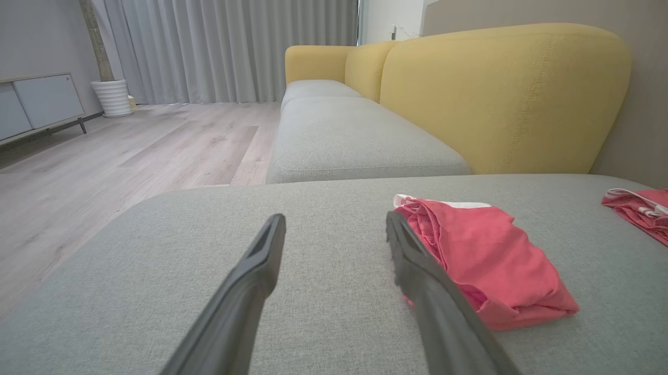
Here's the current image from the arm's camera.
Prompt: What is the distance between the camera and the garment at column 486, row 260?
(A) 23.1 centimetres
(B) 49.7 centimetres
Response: A

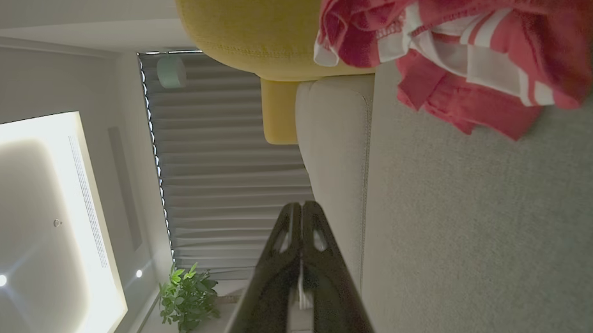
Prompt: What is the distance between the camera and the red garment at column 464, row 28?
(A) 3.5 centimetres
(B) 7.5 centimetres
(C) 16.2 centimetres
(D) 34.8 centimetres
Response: C

